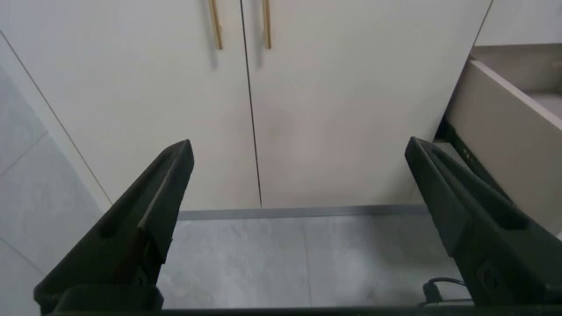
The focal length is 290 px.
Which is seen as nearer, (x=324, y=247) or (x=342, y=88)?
(x=342, y=88)

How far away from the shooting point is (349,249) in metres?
0.79

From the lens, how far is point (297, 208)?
778 mm

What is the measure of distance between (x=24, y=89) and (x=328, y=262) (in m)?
0.76

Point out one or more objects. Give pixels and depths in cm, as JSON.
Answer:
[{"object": "cabinet doors", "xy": [334, 96], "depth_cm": 55.9}]

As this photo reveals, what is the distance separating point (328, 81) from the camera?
53.6 cm

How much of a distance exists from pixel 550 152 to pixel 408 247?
0.47 metres

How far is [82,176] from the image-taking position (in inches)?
25.41

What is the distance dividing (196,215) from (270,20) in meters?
0.60

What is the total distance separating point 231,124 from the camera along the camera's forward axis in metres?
0.59

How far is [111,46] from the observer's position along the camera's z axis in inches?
18.44

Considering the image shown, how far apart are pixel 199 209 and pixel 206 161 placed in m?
0.17

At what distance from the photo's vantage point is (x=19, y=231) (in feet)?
1.61

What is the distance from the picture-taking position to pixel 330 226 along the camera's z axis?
843mm

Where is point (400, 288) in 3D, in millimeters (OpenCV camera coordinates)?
(304, 316, 707)

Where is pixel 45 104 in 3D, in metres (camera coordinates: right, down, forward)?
(-0.436, -0.108, 0.524)

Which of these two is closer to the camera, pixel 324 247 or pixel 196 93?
pixel 196 93

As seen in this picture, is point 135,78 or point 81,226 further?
point 81,226
